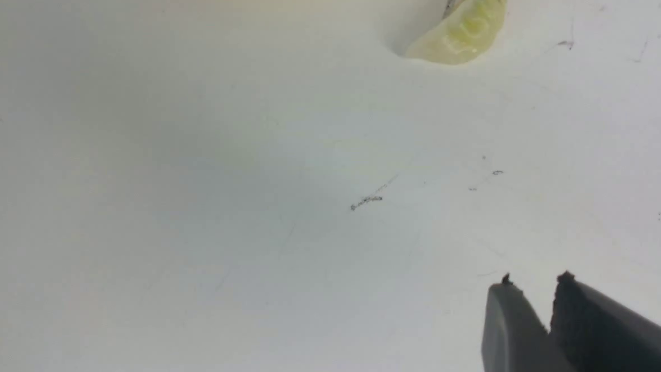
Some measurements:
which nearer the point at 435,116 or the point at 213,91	the point at 435,116
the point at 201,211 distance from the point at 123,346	3.2 in
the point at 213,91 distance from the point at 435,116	5.0 in
